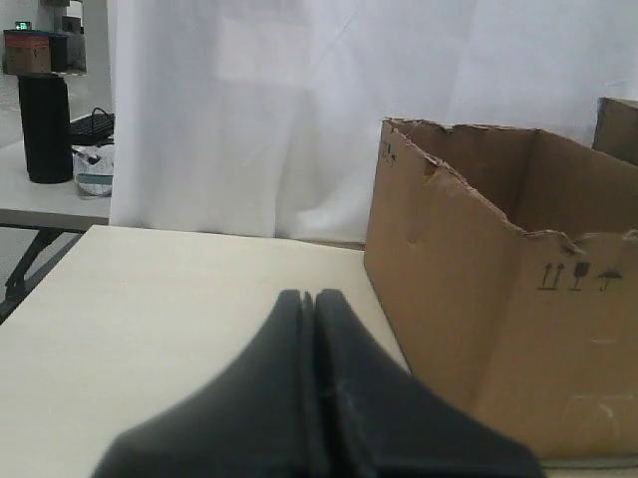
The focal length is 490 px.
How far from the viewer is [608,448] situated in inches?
15.14

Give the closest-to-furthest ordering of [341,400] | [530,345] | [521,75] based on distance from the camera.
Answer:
1. [341,400]
2. [530,345]
3. [521,75]

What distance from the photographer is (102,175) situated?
2.669 feet

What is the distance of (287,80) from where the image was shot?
24.15 inches

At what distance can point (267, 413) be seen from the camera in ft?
0.21

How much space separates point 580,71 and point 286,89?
1.241 feet

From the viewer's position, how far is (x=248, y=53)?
598 millimetres

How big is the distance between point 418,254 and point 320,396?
370 mm

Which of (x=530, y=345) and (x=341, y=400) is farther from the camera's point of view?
(x=530, y=345)

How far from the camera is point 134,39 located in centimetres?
59.4

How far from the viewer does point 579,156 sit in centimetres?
55.3

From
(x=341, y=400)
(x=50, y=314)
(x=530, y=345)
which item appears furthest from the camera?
(x=50, y=314)

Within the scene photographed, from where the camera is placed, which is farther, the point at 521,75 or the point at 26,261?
the point at 26,261

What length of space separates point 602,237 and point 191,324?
0.37 meters

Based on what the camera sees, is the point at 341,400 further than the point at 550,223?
No

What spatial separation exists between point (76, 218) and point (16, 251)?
1.043ft

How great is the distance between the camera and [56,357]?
436 millimetres

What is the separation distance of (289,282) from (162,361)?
7.49 inches

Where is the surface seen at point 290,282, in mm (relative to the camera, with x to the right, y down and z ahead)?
(-32, 79, 594)

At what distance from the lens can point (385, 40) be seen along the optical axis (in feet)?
2.01

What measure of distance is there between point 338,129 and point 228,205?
184 mm

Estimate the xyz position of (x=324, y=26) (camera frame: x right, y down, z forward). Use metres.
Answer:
(0.009, -0.231, 0.597)

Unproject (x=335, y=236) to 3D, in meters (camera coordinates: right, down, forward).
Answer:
(0.026, 0.028, 0.703)
